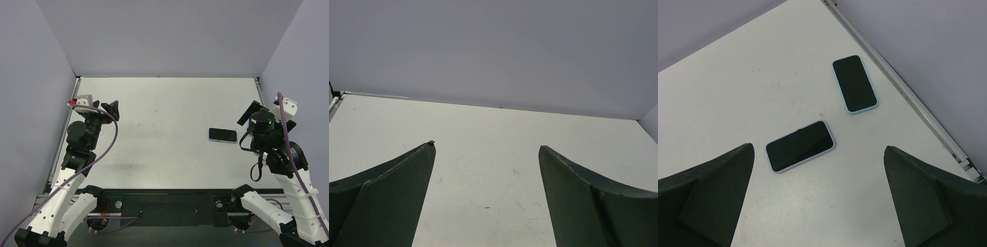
Depth estimate for the lavender-cased phone at (x=801, y=146), please. Report lengths in cm. Leave out the unit.
Answer:
48
Range to pixel (x=742, y=85) in cm? Leave out the unit.
Answer:
56
Let me know the depth of the blue-cased phone at (x=854, y=83). Report lengths in cm. Leave out the unit.
Answer:
51
Between pixel (x=706, y=86) and pixel (x=860, y=164), which is at greater depth?
Answer:
pixel (x=706, y=86)
what is distance of pixel (x=826, y=175) to the camera
Report lengths in cm. Leave out the unit.
Answer:
46
Say the depth of pixel (x=767, y=100). Report lengths in cm. Leave out the unit.
Answer:
54
